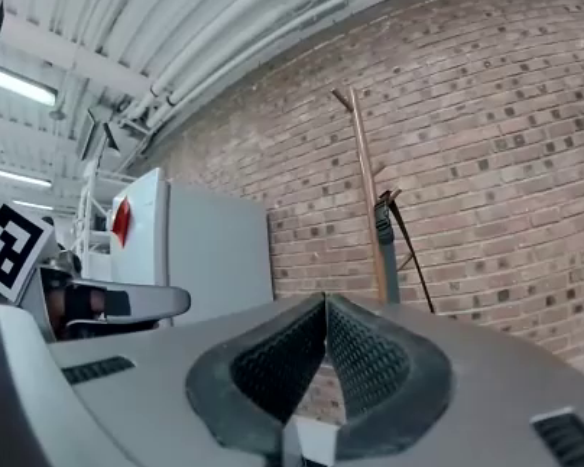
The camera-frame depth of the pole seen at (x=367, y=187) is 55 cm.
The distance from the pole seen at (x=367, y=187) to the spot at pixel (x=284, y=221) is 59 cm.
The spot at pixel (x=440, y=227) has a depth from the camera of 68 cm.
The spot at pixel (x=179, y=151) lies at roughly 182 cm from the camera.
